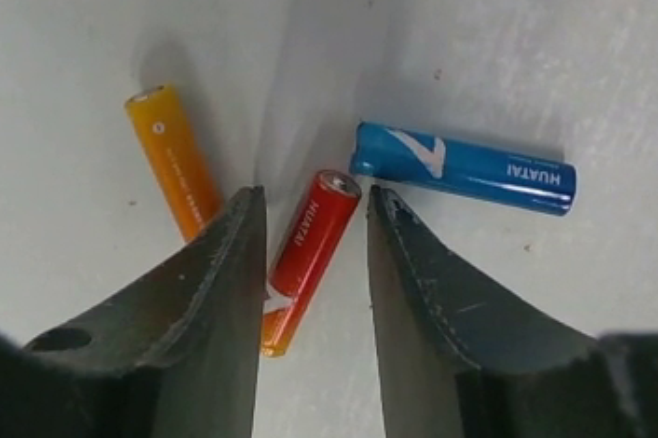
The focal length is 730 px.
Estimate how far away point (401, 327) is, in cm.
9.2
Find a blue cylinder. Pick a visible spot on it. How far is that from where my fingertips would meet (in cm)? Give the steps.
Where the fingertips would meet: pixel (315, 204), depth ≈ 14.9 cm
Blue cylinder: pixel (401, 155), depth ≈ 13.8 cm
Forward = object depth - fingertip depth = 13.8 - 14.9 = -1.1 cm
Right of the fingertips ≈ 1.6 cm
Down from the fingertips ≈ -1.0 cm
Total distance = √(forward² + right² + down²) = √((-1.1)² + 1.6² + (-1.0)²) = 2.2 cm
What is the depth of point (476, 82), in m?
0.141
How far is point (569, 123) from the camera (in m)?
0.142
